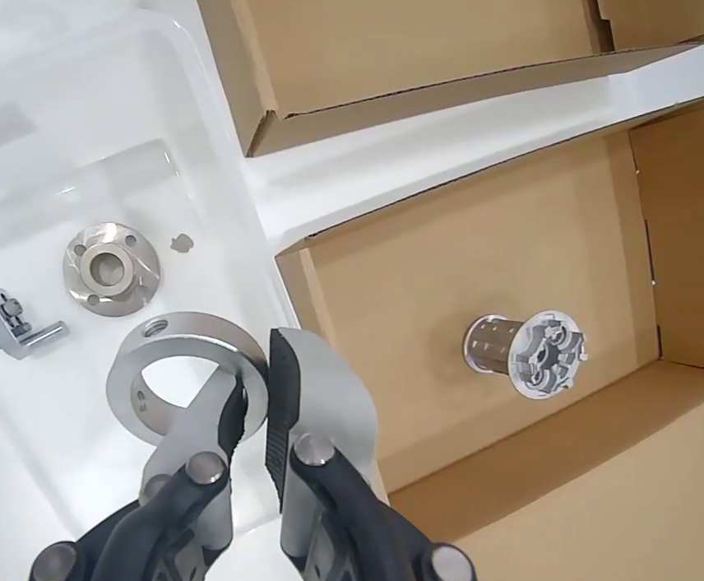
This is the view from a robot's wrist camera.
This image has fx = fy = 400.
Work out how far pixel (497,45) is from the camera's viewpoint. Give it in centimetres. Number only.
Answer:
32.1
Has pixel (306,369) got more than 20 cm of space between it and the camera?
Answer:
No
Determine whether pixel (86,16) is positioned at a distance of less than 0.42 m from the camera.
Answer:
Yes
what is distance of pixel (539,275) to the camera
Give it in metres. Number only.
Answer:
0.346
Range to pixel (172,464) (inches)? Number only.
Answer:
3.1
